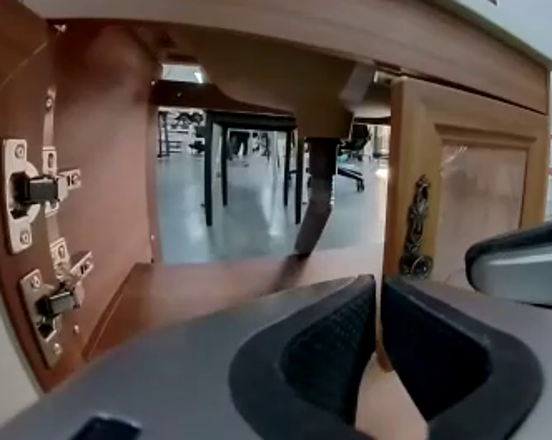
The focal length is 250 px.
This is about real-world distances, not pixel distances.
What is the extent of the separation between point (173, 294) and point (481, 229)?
1.264 feet

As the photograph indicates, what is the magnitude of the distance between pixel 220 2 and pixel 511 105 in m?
0.30

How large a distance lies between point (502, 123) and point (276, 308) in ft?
0.90

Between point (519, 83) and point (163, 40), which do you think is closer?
point (519, 83)

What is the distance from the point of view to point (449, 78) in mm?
157

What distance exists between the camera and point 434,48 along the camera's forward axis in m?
0.15

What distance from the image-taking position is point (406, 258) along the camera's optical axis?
0.598 ft

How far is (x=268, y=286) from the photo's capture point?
1.219 feet

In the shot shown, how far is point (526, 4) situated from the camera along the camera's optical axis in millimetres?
1098

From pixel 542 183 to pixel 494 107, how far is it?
0.17 metres

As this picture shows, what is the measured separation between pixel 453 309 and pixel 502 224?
0.27 m

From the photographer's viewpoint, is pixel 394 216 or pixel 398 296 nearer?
pixel 398 296

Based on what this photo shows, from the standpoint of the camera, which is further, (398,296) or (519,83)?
(519,83)

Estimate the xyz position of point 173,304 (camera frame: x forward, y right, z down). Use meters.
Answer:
(0.334, -0.129, 0.106)

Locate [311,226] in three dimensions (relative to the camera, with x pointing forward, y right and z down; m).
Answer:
(0.384, 0.052, 0.011)

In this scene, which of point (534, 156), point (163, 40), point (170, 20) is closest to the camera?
point (170, 20)

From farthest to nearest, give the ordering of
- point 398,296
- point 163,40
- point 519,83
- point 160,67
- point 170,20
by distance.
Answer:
point 160,67, point 163,40, point 519,83, point 170,20, point 398,296

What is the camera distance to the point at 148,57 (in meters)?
0.38

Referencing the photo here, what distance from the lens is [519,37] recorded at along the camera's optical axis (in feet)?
0.43

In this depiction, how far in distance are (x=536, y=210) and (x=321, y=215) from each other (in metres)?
0.31

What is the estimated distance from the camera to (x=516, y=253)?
0.330 ft

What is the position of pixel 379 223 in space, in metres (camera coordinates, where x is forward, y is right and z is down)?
(1.151, 0.485, 0.031)

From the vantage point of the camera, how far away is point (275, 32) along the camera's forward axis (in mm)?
134
